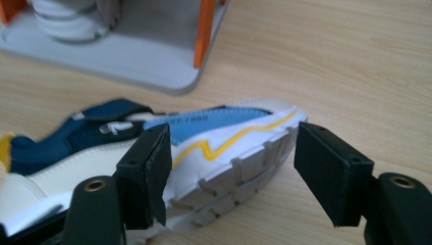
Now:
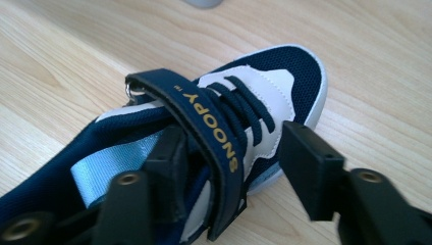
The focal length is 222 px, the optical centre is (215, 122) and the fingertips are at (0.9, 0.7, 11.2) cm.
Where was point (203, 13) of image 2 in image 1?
[181, 100]
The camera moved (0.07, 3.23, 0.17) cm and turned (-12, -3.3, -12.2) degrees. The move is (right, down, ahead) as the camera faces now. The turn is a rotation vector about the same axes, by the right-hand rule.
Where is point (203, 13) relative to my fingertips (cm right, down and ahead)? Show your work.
Match in image 1: (181, 100)
Lens distortion: small
Without the rotation = (181, 100) rotated by (12, 3.3, 12.2) degrees = (203, 46)
Shift in y = 46 − 13 = 33 px
Pixels from centre = 46 − 122 = -76 px
Depth = (focal length × move down − pixels from centre × move ahead) ÷ shift = (222 × 3.23 − (-76) × 0.17) ÷ 33 = (717.06 − (-12.92)) ÷ 33 = 729.98 ÷ 33 = 22.1 cm
Right of the camera = (x − centre x) × depth ÷ focal length = (203 − 215) × 22.1 ÷ 222 = -1.2 cm
Down from the camera = (y − centre y) × depth ÷ focal length = (13 − 122) × 22.1 ÷ 222 = -10.9 cm
Offset = (right, down, depth) − fingertips = (-1.2, -10.9, 22.1) − (0.9, 0.7, 11.2) = (-2.1, -11.6, 10.9) cm
Would closing now pinch that exact spot? no
